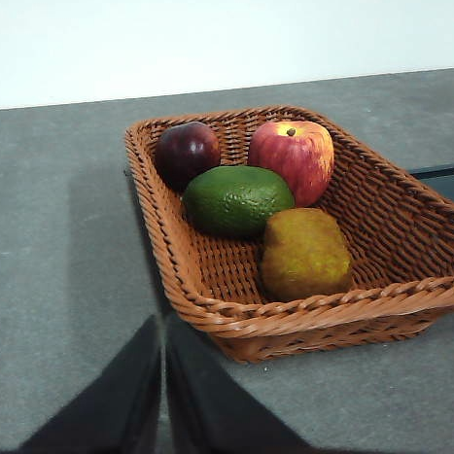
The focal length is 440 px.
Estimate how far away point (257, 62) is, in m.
0.722
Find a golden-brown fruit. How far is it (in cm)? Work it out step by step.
Location: (305, 253)
Endpoints: (261, 258), (347, 247)
Apparent size = √((347 − 261)² + (258 − 247)²) = 87 px
Actual size ≈ 5.1 cm
Distance = focal length × actual size ÷ apparent size = 440 × 5.1 ÷ 87 = 25.8 cm
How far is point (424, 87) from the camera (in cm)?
70.2
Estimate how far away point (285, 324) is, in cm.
20.6
